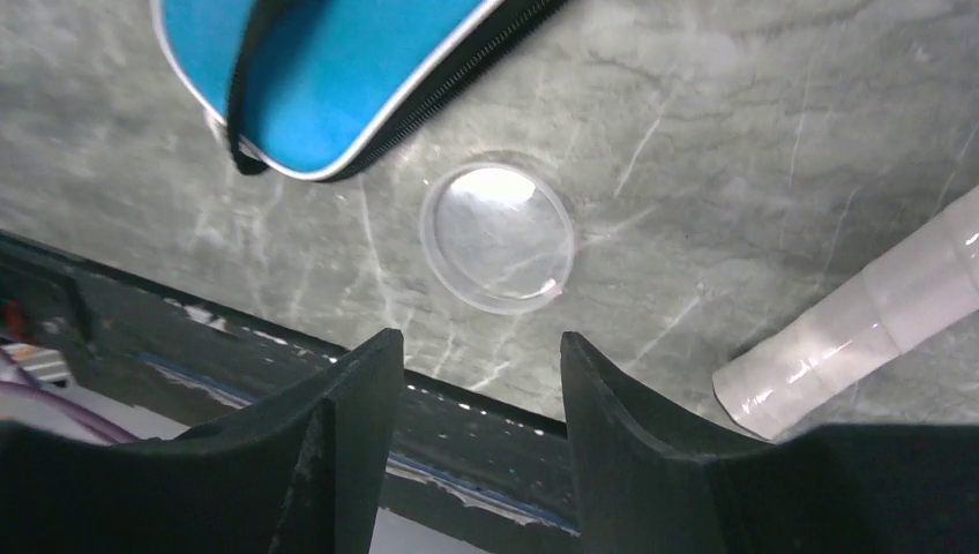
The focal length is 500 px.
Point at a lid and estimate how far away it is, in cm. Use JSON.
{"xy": [498, 236], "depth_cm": 21.0}
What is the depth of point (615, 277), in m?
0.200
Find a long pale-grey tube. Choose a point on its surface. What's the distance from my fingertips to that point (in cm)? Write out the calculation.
Where the fingertips would meet: pixel (479, 337), depth ≈ 14.9 cm
Long pale-grey tube: pixel (912, 293), depth ≈ 14.1 cm
Ahead = object depth − fingertip depth = 14.1 − 14.9 = -0.8 cm
Right of the fingertips ≈ 12.4 cm
Down from the fingertips ≈ -1.3 cm
Straight-line distance = √(ahead² + right² + down²) = √((-0.8)² + 12.4² + (-1.3)²) = 12.5 cm
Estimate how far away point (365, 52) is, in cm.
17.5
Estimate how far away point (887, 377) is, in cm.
18.0
